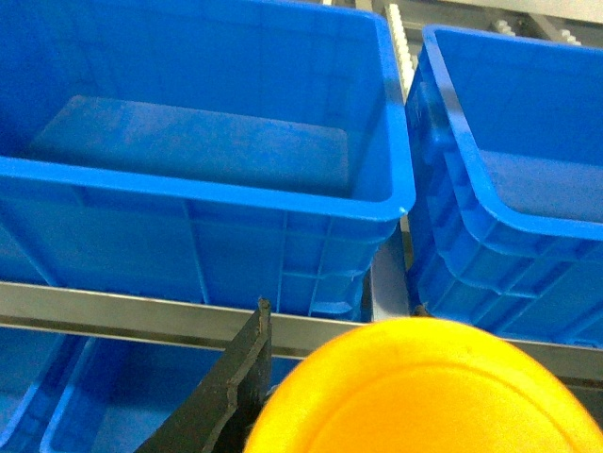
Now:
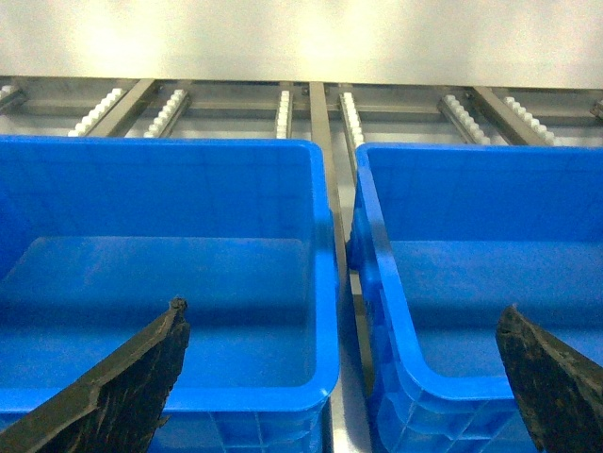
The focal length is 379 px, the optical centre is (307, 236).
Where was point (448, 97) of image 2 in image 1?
[499, 22]
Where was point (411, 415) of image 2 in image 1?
[467, 263]
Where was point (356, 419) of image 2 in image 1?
[394, 288]
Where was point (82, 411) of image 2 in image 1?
on the gripper
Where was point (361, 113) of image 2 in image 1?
[407, 30]
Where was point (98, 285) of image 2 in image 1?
[138, 146]
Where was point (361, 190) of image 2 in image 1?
[428, 63]
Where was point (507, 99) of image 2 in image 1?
[562, 31]
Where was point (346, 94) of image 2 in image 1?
[392, 6]
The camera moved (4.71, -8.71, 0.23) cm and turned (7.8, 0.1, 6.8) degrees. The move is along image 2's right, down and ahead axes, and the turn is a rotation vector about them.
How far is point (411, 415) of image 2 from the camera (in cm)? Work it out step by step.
Match in image 1: (467, 263)
Lens distortion: small
Corrected for the turn = (467, 263) rotated by (-7.8, -0.1, -6.8) degrees = (474, 296)
Shift in y = 296 - 415 = -119 px
Pixels from centre = 296 - 236 = 60 px
Depth = (focal length × move down - pixels from centre × move ahead) / shift = (379 × (-8.71) - 60 × 0.23) / (-119) = (-3301.09 - 13.8) / (-119) = -3314.89 / (-119) = 27.9 cm
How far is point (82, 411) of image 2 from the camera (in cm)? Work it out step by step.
Match in image 1: it moves with the camera, so can't triangulate
Estimated depth ≈ 6.4 cm
